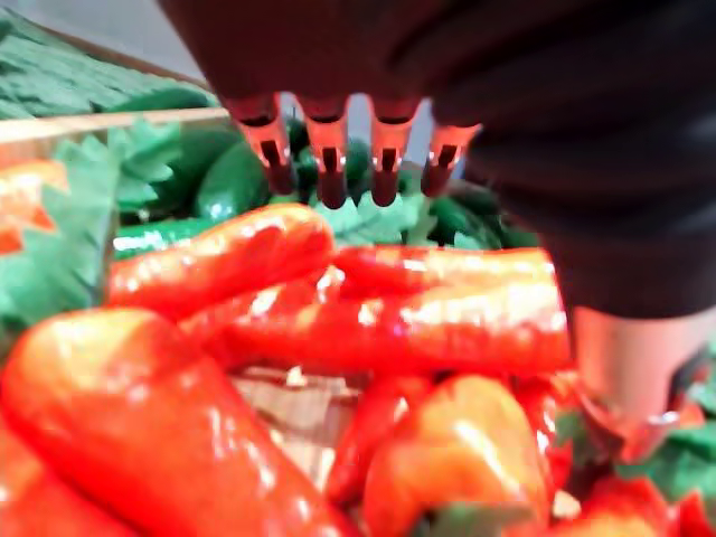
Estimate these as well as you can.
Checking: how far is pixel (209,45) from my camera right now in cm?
Roughly 6.3 cm
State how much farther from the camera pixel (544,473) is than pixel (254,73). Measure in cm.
Roughly 2.4 cm
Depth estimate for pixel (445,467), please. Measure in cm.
Roughly 7.8 cm
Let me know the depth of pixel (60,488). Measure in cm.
Roughly 7.7 cm
